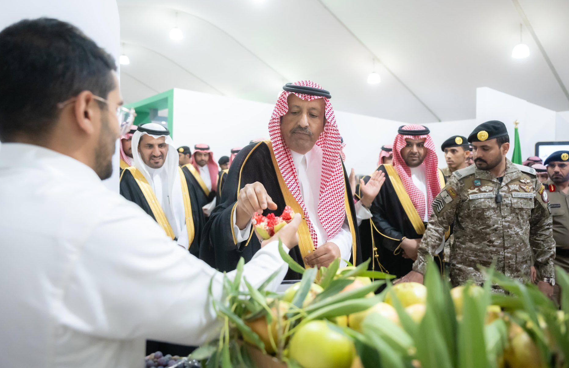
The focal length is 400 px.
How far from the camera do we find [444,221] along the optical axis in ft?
10.2

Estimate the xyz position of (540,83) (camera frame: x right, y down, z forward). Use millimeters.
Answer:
(5740, -2255, 9022)

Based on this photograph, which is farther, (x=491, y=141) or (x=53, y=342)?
(x=491, y=141)

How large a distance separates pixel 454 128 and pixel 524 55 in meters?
2.22

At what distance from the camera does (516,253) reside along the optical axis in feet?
9.64

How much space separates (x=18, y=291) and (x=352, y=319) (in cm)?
65

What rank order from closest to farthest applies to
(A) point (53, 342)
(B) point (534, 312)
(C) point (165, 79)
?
1. (B) point (534, 312)
2. (A) point (53, 342)
3. (C) point (165, 79)

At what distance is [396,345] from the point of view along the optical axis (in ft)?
2.02

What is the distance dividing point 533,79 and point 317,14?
16.7ft

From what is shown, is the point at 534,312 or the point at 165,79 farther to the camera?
the point at 165,79

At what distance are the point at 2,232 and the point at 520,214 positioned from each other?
124 inches

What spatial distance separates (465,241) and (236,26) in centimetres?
969

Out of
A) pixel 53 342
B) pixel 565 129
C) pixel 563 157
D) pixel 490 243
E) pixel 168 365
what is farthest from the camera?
pixel 565 129

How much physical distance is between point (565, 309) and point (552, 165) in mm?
4790

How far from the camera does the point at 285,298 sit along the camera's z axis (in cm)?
87

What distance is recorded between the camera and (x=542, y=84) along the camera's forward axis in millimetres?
9037

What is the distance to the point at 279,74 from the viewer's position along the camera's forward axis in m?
12.3

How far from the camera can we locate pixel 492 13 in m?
7.81

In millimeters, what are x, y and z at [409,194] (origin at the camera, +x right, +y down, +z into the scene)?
(1174, 101, 3775)

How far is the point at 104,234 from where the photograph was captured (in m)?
0.77

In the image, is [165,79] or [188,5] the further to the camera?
[165,79]

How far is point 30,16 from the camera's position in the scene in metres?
1.50

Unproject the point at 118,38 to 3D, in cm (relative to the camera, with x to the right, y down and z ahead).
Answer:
(-78, -69, 191)
